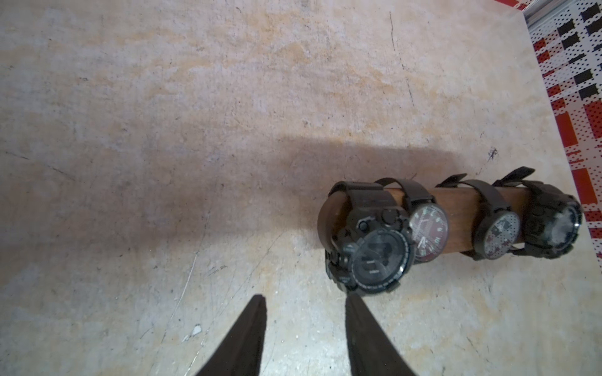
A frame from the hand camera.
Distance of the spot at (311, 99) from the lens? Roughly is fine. Roughly 25 centimetres from the viewpoint.
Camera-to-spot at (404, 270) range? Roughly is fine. It's 13 centimetres away.
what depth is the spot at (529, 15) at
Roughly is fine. The camera is 47 centimetres from the spot at (529, 15).
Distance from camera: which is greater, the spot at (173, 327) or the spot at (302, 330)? The spot at (302, 330) lies farther out.
